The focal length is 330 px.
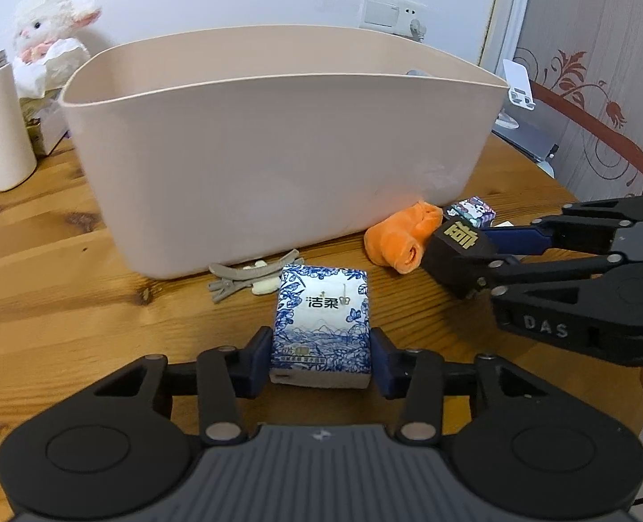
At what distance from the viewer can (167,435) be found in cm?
5.5

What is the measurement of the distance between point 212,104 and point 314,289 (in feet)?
0.317

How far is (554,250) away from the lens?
9.95 inches

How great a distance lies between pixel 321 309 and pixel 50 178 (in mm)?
322

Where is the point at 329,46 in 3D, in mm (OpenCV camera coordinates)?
(9, -227, 300)

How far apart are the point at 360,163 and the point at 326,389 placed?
4.67 inches

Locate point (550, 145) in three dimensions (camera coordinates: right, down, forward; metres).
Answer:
(0.520, -0.260, 0.591)

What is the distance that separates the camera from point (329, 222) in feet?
0.658

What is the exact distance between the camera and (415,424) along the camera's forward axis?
2.49 inches

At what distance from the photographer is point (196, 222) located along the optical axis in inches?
6.19

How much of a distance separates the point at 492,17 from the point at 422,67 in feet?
2.191

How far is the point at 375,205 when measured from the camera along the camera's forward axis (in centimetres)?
20.8

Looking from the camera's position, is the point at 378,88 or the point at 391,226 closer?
the point at 378,88

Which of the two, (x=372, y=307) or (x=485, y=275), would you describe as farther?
(x=372, y=307)

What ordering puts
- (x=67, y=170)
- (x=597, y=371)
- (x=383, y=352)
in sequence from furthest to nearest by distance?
(x=67, y=170)
(x=597, y=371)
(x=383, y=352)

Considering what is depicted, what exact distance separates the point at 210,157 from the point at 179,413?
0.385 feet

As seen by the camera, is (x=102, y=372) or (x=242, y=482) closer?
(x=242, y=482)

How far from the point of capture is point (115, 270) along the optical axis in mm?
189

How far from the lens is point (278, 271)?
0.198 metres

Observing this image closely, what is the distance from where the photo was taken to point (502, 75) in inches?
28.83

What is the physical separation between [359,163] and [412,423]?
14.0cm

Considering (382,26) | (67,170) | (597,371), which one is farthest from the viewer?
(382,26)

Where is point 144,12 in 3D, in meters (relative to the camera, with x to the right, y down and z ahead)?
(-0.299, -0.416, 0.381)
